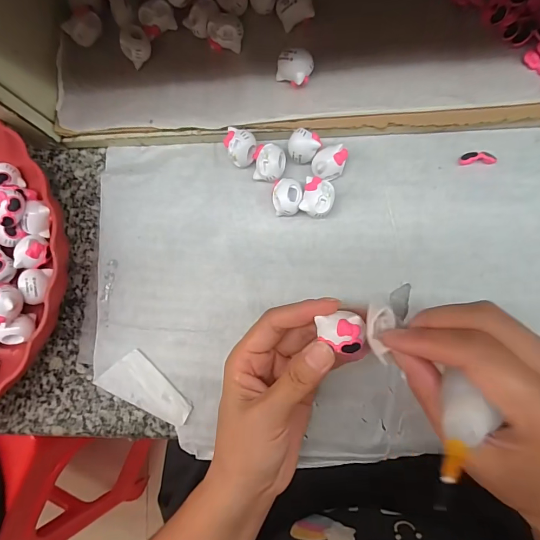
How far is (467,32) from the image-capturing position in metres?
0.253

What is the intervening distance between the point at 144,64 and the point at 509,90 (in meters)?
0.255

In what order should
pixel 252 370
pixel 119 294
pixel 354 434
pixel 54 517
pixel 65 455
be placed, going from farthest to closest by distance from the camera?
pixel 54 517 > pixel 65 455 > pixel 119 294 > pixel 354 434 > pixel 252 370

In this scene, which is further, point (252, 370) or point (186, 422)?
point (186, 422)

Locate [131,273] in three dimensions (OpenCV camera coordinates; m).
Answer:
(-0.104, 0.003, 0.276)

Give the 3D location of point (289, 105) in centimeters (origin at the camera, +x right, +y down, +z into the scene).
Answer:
(1.4, -11.6, 26.0)

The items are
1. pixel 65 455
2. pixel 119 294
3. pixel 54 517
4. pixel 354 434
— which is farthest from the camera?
pixel 54 517

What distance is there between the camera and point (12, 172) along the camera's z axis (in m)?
0.279

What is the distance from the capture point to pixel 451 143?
0.838ft

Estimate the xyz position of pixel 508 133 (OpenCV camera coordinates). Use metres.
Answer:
(0.163, -0.093, 0.253)

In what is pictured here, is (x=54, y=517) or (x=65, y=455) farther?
(x=54, y=517)

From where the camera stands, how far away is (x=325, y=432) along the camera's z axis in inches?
9.82

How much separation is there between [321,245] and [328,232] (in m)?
0.011

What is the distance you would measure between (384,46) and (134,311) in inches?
10.41

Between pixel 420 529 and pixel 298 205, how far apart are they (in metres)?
0.220

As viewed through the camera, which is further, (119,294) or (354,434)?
(119,294)

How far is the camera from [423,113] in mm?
244

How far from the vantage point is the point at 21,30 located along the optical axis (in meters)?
0.235

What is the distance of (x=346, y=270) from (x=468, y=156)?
0.113m

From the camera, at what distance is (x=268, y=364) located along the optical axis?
0.723ft

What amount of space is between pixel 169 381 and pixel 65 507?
87.9cm

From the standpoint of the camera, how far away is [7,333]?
0.265m

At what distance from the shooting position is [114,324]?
273 mm
